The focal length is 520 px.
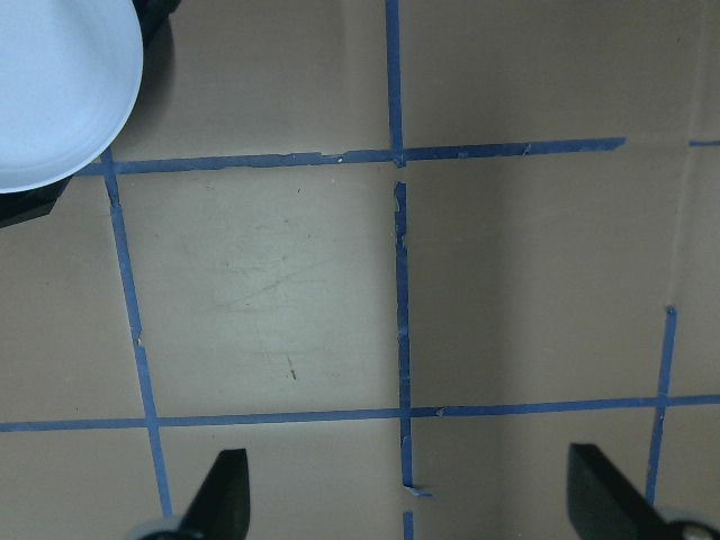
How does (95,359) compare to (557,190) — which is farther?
(95,359)

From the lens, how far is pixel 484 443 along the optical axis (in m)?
0.50

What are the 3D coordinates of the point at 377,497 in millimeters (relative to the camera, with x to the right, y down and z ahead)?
(14, 224, 518)

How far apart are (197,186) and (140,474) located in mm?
292

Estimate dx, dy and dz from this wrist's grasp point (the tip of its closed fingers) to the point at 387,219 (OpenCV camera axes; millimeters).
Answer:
(8, -102, 281)

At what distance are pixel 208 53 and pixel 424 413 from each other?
36.3 centimetres

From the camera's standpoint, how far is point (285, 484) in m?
0.51

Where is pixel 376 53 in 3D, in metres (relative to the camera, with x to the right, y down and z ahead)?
(0.010, -0.170, 0.405)

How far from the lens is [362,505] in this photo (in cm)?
52.1

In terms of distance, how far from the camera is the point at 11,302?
0.46m

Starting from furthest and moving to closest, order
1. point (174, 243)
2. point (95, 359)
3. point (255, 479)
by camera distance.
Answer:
point (255, 479) > point (95, 359) > point (174, 243)

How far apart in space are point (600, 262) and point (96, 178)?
433mm

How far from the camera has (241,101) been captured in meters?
0.42

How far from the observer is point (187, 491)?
516 mm

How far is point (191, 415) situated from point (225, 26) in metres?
0.34

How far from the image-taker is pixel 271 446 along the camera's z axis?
50.2cm

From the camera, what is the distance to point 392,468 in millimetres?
509

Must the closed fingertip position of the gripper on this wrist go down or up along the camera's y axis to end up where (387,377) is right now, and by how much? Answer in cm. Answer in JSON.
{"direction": "down", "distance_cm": 4.0}

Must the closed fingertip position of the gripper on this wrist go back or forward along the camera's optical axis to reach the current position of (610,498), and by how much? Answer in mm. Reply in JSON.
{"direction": "back", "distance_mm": 42}

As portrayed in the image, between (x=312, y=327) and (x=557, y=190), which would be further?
(x=312, y=327)

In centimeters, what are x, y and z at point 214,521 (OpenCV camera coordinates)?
(-3.3, 5.5, 11.5)

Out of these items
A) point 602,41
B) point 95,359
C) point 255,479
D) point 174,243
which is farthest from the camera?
point 255,479

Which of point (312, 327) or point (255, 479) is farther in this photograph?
point (255, 479)

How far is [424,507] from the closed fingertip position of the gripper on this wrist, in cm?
40.6

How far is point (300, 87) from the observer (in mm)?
412

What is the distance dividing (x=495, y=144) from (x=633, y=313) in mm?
198

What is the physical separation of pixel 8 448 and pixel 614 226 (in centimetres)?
59.8
